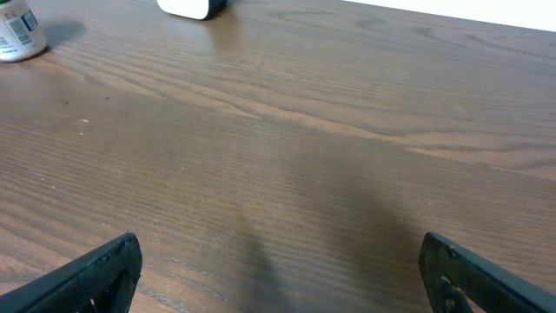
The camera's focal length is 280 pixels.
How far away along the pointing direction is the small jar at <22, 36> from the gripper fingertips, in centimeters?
27.8 cm

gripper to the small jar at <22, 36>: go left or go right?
left

